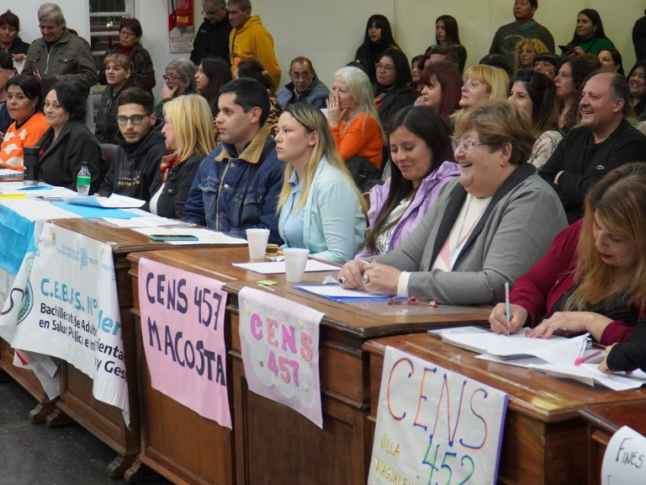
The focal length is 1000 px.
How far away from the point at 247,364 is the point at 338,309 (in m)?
0.37

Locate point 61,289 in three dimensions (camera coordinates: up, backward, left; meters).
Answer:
(-0.17, -3.60, 0.94)

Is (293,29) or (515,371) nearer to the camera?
(515,371)

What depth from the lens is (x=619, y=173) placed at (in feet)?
7.74

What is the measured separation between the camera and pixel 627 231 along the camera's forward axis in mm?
2269

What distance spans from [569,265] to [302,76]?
19.7 ft

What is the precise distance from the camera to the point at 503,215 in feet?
8.98

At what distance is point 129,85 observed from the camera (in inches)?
333

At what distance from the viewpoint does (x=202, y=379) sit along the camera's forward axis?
2.90m

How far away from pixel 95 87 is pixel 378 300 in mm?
7918

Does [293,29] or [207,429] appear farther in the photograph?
[293,29]

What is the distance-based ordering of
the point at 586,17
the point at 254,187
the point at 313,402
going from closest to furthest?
1. the point at 313,402
2. the point at 254,187
3. the point at 586,17

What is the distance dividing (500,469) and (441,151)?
65.4 inches

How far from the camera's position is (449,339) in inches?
86.4

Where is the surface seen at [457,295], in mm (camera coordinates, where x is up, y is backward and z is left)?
(-137, -2588, -345)

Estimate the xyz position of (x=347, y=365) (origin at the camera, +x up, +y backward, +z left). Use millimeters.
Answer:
(-286, -2333, -58)

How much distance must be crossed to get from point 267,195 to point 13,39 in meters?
6.38

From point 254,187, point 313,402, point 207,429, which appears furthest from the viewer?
point 254,187

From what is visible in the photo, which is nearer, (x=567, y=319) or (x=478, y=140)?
(x=567, y=319)

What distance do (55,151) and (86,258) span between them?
2.24 m

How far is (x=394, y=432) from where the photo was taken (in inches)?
83.6

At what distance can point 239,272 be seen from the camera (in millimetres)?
2936

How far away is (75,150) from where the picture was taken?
216 inches
